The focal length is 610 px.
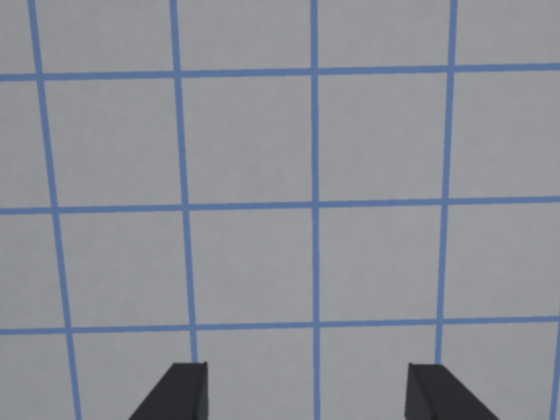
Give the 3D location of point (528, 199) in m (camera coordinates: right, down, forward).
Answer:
(0.099, -0.004, 0.243)

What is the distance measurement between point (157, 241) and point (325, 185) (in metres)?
0.070

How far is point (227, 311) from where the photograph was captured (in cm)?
25.4

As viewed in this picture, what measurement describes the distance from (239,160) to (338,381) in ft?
0.340

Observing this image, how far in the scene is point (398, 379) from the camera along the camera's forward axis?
0.859 feet

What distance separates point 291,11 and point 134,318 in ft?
0.450

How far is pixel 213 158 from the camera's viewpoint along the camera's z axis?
0.782ft

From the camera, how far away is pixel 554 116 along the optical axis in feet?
0.771

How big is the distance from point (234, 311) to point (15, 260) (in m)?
0.091

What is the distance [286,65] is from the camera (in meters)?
0.230

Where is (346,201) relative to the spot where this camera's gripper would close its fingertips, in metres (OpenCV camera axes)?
(0.020, -0.045, 0.098)

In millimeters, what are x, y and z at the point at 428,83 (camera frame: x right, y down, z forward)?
(56, -48, 232)

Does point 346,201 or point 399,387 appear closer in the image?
point 346,201

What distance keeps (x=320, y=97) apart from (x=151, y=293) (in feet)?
0.342

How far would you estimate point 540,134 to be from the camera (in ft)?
0.776

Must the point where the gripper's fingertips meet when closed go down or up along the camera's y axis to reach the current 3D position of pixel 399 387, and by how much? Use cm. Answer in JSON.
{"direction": "down", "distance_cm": 3.4}

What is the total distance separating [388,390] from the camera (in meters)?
0.263

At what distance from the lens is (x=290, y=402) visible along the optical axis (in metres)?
0.264

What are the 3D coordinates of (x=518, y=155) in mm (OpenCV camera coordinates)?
(93, -21, 239)

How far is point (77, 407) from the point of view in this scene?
0.866 feet

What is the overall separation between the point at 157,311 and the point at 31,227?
0.060 m
